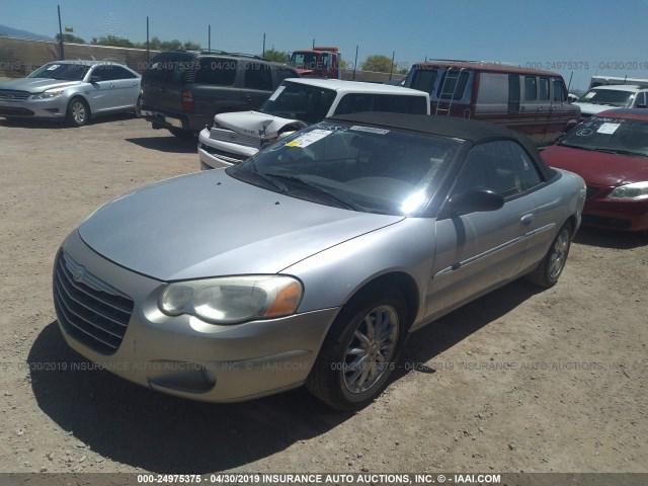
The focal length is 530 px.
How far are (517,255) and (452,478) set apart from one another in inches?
80.4

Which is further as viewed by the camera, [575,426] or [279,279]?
[575,426]

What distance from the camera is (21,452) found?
248 centimetres

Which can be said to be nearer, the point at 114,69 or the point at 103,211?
the point at 103,211

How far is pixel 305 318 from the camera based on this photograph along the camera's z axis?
2.51 m

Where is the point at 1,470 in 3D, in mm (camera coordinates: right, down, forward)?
(-1451, 1023, 2371)

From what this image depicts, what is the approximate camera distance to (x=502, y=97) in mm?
10219

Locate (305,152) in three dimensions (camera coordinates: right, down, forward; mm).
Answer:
(-142, -685, 3982)

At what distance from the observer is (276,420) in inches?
113

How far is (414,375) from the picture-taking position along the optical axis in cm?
345

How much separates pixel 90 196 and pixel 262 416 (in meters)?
4.63

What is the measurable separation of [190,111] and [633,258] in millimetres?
7778

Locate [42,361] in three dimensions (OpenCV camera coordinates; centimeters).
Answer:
(-168, 71, 315)

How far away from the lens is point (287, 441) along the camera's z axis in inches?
107

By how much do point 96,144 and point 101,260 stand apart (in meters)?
8.51

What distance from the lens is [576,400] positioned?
3355 mm

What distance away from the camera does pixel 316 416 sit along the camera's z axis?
295 centimetres

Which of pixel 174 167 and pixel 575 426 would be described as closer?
pixel 575 426

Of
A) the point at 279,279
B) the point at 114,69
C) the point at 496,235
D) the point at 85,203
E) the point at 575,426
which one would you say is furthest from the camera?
the point at 114,69

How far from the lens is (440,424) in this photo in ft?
9.78

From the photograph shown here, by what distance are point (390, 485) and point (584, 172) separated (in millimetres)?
5607

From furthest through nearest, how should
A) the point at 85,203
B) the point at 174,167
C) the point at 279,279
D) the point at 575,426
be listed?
the point at 174,167 → the point at 85,203 → the point at 575,426 → the point at 279,279

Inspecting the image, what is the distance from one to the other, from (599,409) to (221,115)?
20.7 ft
